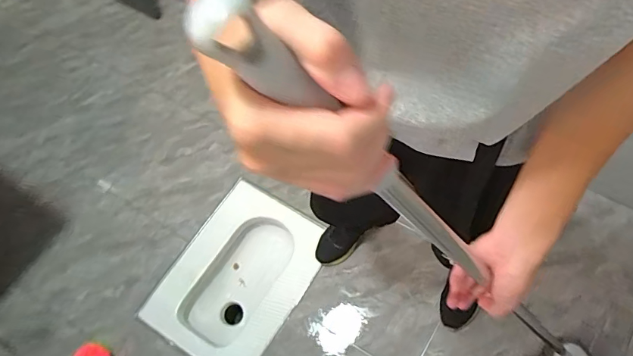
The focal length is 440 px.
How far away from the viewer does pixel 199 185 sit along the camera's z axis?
159.0cm

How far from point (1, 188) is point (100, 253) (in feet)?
1.341

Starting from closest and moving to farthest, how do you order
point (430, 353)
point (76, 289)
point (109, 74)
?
1. point (430, 353)
2. point (76, 289)
3. point (109, 74)

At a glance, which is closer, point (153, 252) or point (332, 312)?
point (332, 312)

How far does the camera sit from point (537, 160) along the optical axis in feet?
1.315

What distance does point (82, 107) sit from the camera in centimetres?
178.8

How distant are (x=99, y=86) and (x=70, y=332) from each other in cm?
91.0

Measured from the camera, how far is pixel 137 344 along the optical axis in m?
1.409

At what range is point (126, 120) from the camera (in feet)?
5.692

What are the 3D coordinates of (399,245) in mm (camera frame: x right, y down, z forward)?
(268, 217, 1376)

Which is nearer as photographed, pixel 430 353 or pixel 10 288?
pixel 430 353

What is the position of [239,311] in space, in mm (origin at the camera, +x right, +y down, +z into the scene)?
(-262, 470, 1564)

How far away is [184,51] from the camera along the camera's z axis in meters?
1.798

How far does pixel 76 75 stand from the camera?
1.872 m

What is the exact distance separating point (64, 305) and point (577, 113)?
158.5cm

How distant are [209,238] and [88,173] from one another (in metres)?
0.505

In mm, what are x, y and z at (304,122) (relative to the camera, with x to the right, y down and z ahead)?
(-5, -26, 213)

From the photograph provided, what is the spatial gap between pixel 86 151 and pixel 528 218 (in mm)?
1638

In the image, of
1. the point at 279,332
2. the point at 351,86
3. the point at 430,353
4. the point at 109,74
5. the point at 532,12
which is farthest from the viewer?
the point at 109,74

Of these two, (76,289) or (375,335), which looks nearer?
(375,335)

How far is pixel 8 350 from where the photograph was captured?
1.392m

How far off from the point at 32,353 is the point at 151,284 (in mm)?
376

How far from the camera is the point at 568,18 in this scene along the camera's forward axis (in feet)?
0.815
